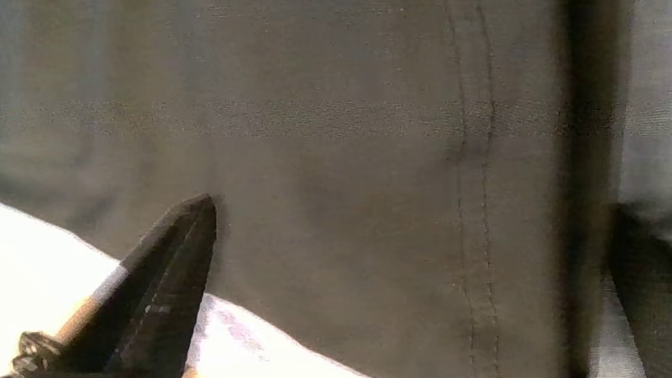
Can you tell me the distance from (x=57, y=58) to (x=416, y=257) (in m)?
0.158

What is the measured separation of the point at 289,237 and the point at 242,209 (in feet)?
0.061

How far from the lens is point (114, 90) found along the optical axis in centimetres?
19.7

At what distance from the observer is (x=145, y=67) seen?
181 millimetres

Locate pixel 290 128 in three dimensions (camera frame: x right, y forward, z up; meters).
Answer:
(-0.012, 0.154, 0.017)

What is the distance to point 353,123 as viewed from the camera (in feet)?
0.453

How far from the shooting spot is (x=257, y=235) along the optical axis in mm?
184

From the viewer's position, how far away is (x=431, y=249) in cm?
14.4

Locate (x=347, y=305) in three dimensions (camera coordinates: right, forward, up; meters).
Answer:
(0.004, 0.181, -0.039)

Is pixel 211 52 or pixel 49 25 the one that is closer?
pixel 211 52

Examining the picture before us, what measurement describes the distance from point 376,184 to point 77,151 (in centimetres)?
14.9

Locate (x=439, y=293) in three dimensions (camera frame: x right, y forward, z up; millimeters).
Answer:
(30, 150, -30)

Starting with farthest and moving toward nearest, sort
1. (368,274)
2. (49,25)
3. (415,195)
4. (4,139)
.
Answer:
1. (4,139)
2. (49,25)
3. (368,274)
4. (415,195)

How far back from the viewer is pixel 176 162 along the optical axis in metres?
0.192

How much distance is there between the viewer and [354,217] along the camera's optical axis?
156 millimetres

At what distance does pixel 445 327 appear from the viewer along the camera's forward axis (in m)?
0.155

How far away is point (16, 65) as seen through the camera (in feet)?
0.768

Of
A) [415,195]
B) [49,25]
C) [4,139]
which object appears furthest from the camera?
[4,139]

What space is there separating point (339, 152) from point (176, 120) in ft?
0.216

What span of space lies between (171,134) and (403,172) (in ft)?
0.298

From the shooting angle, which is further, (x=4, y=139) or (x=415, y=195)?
(x=4, y=139)

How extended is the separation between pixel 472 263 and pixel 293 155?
0.196ft
